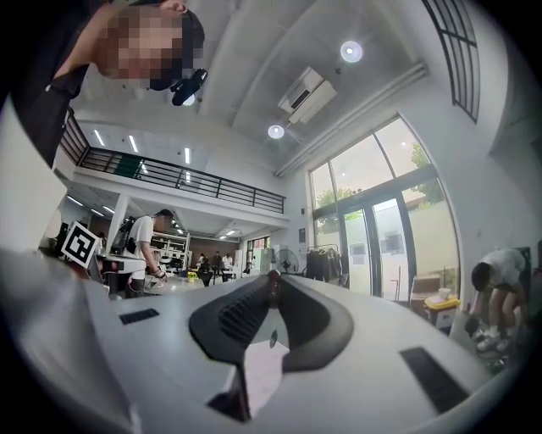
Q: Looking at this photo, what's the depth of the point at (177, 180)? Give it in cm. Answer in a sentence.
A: Seen from the camera, the point at (177, 180) lies at a depth of 321.0 centimeters.
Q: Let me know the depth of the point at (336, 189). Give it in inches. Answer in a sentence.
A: The depth of the point at (336, 189) is 141.0 inches.
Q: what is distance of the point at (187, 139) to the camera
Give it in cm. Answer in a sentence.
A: Measured from the camera, the point at (187, 139) is 375.5 centimeters away.
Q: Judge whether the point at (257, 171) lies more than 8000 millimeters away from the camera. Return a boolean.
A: False
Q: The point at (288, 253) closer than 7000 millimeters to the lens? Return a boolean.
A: True
